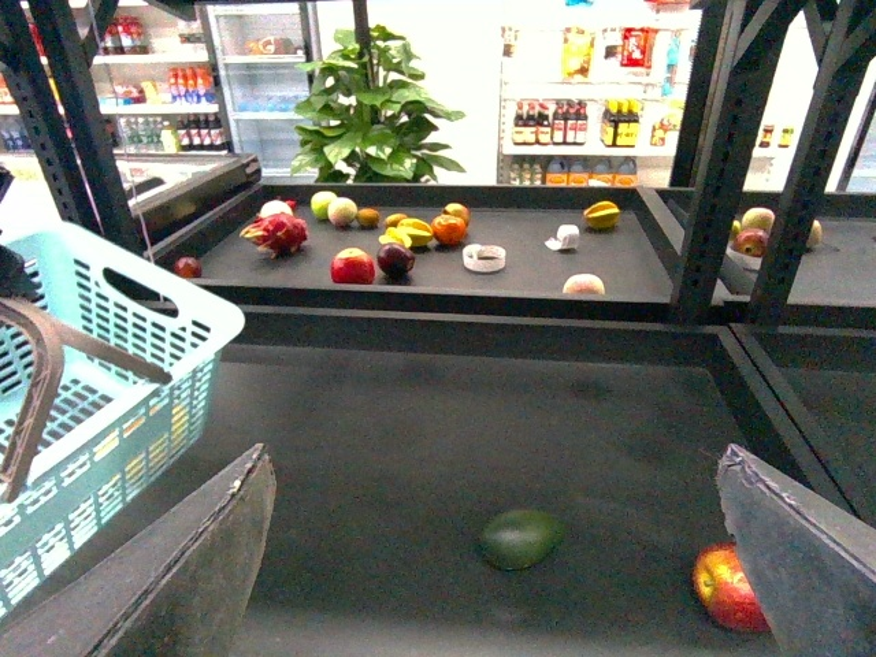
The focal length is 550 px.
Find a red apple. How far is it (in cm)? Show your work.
Location: (351, 266)
Endpoints: (331, 266), (374, 266)
Apparent span = 374 - 331 = 43 px
True span ~ 8.9 cm
Depth = focal length * true span / apparent span = 550 * 8.9 / 43 = 113.8 cm
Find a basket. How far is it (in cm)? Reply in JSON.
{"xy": [117, 427], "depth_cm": 44.0}
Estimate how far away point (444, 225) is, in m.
1.357
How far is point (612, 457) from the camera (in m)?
0.719
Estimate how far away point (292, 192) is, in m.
1.667
